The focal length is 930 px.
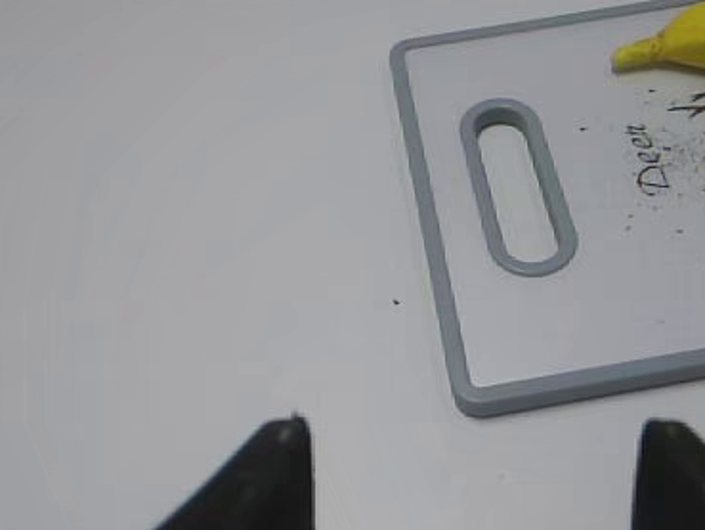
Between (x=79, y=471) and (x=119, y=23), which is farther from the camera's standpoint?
(x=119, y=23)

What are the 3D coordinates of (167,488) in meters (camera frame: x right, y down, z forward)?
(-0.070, 0.086, 0.375)

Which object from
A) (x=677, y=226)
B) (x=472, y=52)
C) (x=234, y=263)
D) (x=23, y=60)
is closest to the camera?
(x=677, y=226)

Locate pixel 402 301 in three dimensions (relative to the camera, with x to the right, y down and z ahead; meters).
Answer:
(0.022, 0.016, 0.411)

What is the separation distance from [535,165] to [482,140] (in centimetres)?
3.3

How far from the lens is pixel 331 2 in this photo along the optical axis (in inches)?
21.27

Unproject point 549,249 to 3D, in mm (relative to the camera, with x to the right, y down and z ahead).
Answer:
(88, -7, 413)

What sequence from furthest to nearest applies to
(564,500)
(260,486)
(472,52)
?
(472,52)
(564,500)
(260,486)

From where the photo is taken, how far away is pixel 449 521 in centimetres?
35.0

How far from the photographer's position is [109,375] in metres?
0.41

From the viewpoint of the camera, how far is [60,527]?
0.37m

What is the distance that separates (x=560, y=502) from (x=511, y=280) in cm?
10.0

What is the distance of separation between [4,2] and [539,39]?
1.032ft

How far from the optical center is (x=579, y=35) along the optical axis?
49.1 centimetres

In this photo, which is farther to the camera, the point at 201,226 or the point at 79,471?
the point at 201,226

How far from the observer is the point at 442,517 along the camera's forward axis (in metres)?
0.35

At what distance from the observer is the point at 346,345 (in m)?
0.40

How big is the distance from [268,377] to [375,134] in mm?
143

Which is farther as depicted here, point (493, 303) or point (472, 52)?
point (472, 52)

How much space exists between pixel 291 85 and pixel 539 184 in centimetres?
14.9

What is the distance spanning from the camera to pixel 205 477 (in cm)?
37.6

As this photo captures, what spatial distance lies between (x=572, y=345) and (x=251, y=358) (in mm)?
135

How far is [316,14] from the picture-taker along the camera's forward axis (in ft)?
1.76
